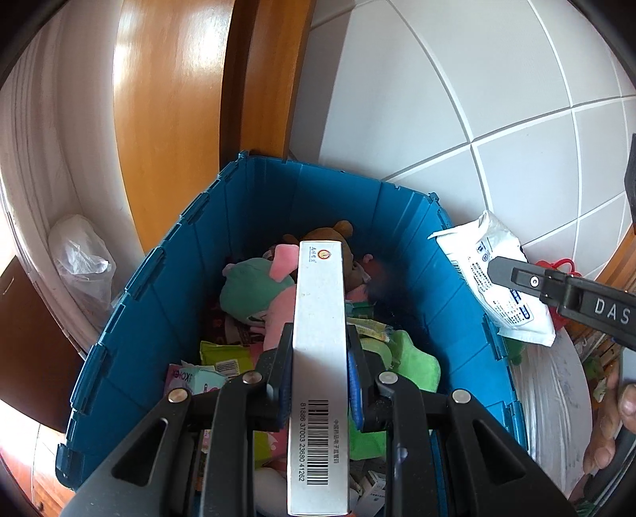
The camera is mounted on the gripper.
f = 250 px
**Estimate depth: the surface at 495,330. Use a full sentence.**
The surface at 495,330 sits 221 mm from the camera.

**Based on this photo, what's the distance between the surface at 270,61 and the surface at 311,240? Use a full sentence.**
A straight line from the surface at 270,61 to the surface at 311,240 would be 365 mm long.

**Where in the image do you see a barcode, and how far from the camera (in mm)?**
318,442, 77 mm

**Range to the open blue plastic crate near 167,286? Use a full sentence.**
Seen from the camera, the open blue plastic crate near 167,286 lies at a depth of 225 mm.

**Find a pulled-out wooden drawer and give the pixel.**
I can't find the pulled-out wooden drawer in this picture.

